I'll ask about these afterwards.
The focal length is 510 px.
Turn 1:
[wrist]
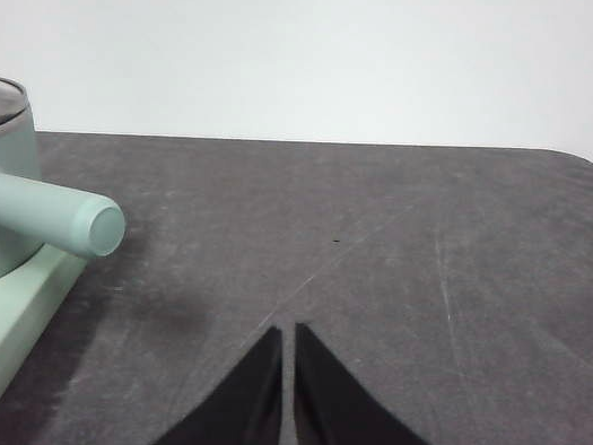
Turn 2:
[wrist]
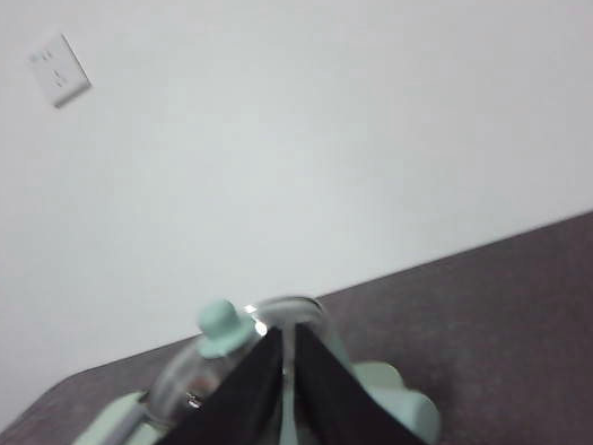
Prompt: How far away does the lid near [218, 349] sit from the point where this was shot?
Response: Approximately 0.382 meters

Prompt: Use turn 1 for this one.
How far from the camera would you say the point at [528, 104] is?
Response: Approximately 0.721 meters

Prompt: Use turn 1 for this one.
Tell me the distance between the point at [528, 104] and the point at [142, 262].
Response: Approximately 0.577 meters

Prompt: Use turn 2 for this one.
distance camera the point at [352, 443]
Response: Approximately 0.073 meters

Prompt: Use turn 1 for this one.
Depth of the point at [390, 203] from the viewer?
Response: Approximately 0.553 meters

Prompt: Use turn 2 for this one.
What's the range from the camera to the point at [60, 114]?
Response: Approximately 0.849 meters

